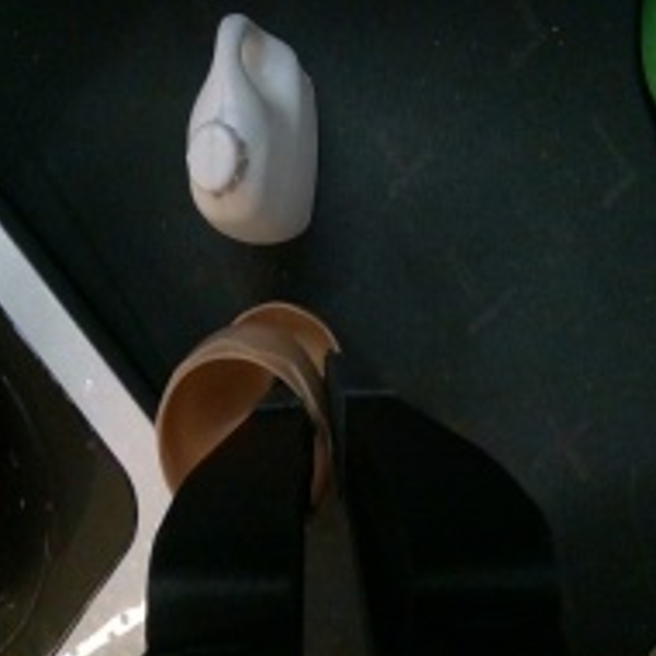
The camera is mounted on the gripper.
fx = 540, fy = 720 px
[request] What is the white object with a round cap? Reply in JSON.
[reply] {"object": "toy jug"}
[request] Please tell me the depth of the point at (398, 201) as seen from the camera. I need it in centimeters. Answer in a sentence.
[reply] Looking through the camera, the point at (398, 201) is about 17.4cm away.
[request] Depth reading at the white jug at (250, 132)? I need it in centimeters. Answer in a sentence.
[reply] The z-distance from the camera to the white jug at (250, 132) is 11.6cm.
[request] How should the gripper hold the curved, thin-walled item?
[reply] Pinch its wall gently but firmly, so it neither slips nor bends.
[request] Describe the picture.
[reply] A black gripper holds a curved orange-brown cup-like object above a dark surface, with a small white capped jug lying nearby.
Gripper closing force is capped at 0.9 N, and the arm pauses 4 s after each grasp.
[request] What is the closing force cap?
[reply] 0.9 N
